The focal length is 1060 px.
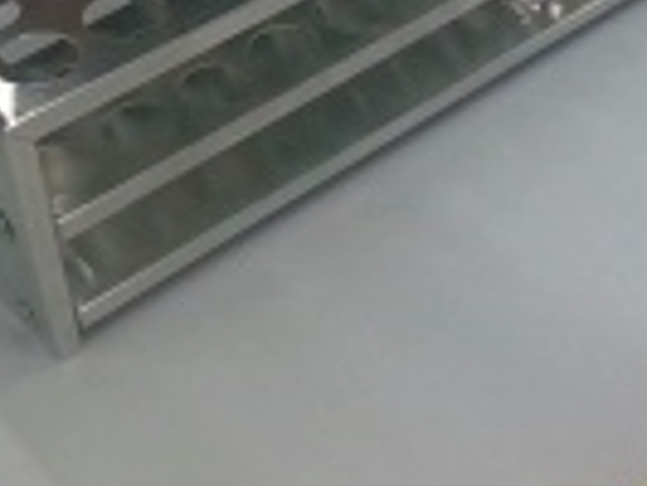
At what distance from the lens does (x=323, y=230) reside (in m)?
0.292

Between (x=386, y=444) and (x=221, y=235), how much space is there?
73 millimetres

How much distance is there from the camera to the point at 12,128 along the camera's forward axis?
8.25 inches

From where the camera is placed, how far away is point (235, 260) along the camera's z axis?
284 millimetres

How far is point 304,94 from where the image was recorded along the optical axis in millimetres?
271

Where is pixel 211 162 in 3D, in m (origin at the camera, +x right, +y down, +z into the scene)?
(-0.029, -0.020, 0.272)

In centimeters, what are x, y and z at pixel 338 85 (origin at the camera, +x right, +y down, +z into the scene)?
(0.3, -4.0, 27.9)

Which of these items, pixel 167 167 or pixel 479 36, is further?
pixel 479 36

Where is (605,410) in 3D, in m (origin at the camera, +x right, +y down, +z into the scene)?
(0.063, 0.039, 0.251)

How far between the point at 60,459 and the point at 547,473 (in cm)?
10.9

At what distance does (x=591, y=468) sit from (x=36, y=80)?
0.479ft

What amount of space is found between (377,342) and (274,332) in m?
0.025

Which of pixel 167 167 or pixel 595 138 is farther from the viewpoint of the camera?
pixel 595 138

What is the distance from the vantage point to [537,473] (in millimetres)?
237

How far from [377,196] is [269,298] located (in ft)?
0.160

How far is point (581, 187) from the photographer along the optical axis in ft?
1.004

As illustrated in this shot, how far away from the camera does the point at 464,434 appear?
244 mm

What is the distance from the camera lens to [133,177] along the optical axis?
0.243m

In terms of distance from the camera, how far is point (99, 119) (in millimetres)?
246

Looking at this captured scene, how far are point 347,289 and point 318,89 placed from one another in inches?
2.01
